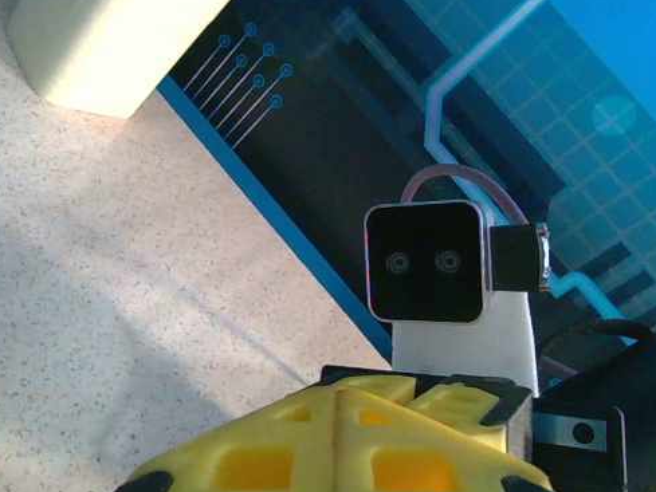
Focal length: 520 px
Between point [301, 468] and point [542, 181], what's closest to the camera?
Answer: Point [301, 468]
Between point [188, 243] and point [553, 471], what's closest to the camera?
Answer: Point [553, 471]
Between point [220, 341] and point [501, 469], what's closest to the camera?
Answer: Point [501, 469]
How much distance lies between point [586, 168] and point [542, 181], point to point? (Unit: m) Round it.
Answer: 0.05 m
